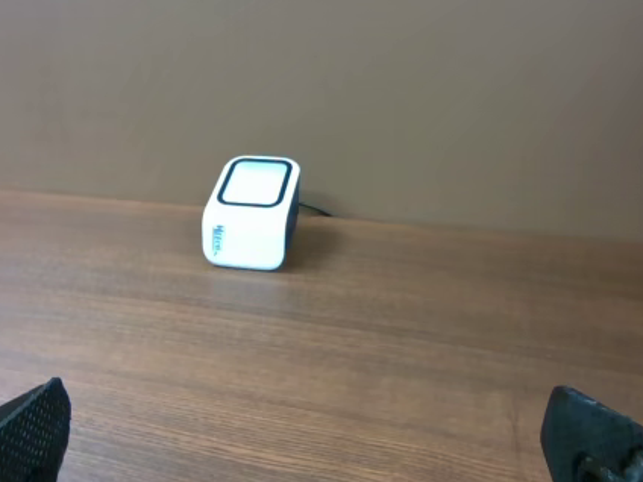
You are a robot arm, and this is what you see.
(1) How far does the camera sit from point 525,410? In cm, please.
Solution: ~34.7 centimetres
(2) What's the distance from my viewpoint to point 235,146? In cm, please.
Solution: ~62.9 centimetres
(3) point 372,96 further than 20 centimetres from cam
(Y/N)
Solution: Y
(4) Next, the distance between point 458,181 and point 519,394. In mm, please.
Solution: ~301 millimetres
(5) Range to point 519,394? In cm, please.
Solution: ~35.9 centimetres
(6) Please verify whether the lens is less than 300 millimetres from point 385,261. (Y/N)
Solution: N
